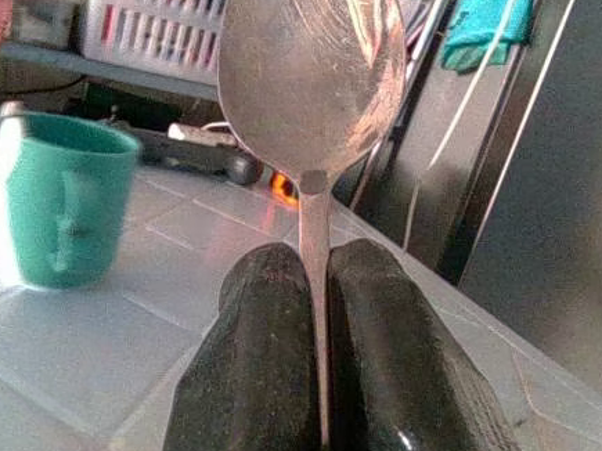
**What distance is there between the spot at (20, 252) and the spot at (183, 220) (centimeters)?**
Approx. 19.4 centimeters.

**Tell me the distance from the viewpoint to the spot at (183, 220). Use centimeters.**
Approx. 49.7 centimeters.

**Kindly provide the distance between the spot at (107, 270) and the spot at (21, 350). Use centimeters.**
Approx. 9.1 centimeters.

